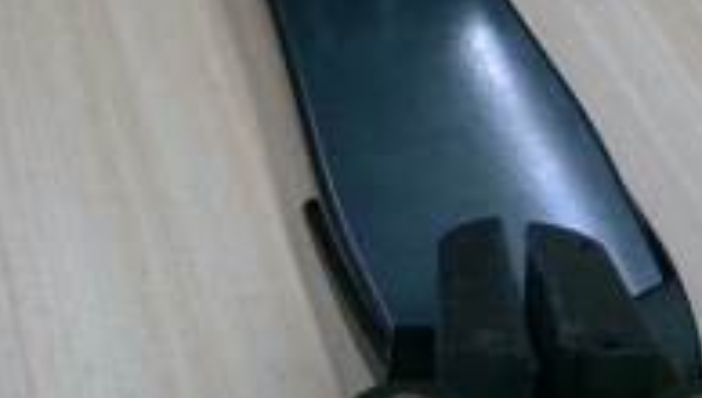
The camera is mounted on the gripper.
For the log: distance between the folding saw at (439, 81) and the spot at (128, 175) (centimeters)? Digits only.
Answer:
5.7
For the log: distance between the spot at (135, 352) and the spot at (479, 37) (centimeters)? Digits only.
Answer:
7.8
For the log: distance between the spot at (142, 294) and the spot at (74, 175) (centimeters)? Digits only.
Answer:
2.7
